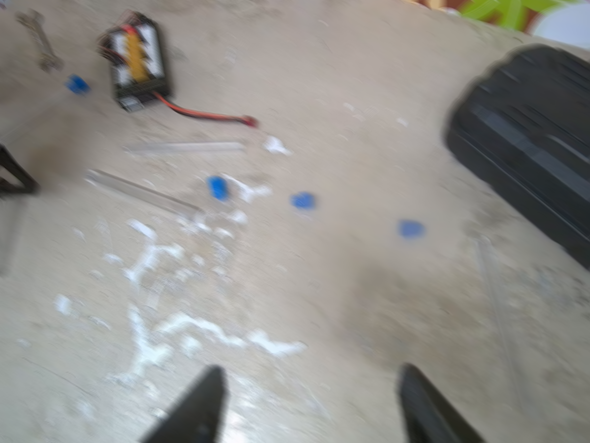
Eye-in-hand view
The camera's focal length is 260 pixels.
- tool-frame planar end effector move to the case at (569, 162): right: 9 inches, up: 1 inch
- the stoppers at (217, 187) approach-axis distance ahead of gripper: 9 inches
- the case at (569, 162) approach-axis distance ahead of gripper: 7 inches
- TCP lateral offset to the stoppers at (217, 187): left: 4 inches
